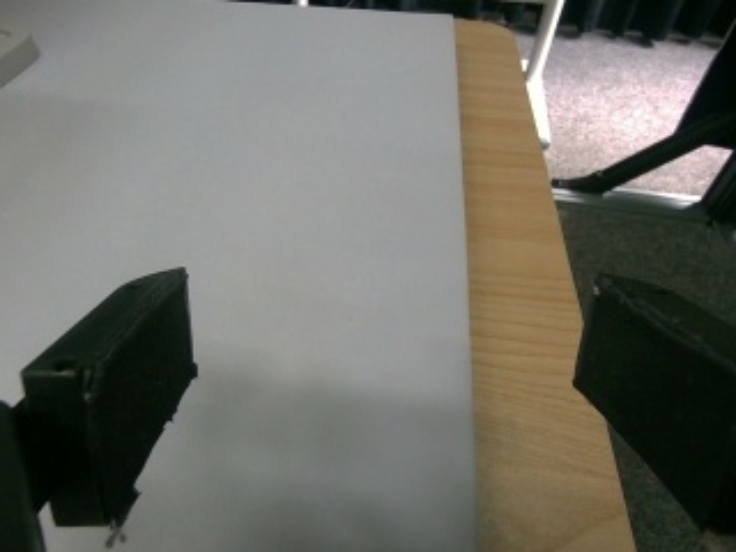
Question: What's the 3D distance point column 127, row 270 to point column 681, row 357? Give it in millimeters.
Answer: 154 millimeters

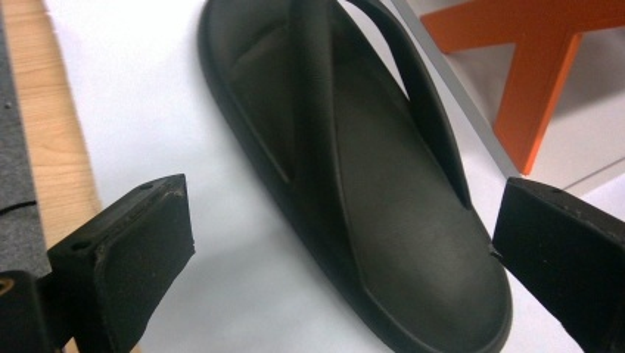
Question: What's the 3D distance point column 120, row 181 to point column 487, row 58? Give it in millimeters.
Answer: 279 millimeters

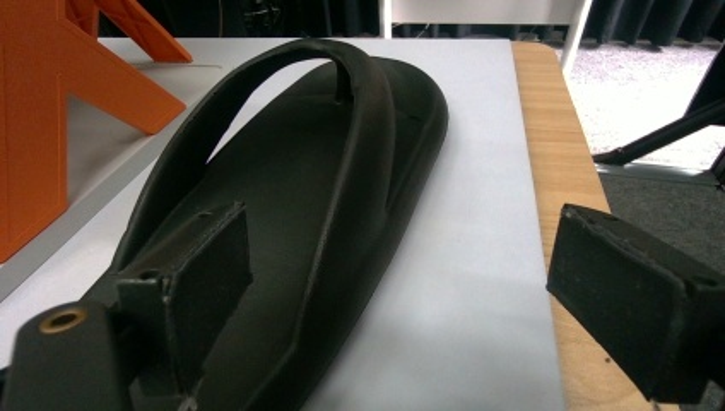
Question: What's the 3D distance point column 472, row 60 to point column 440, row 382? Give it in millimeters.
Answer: 280 millimeters

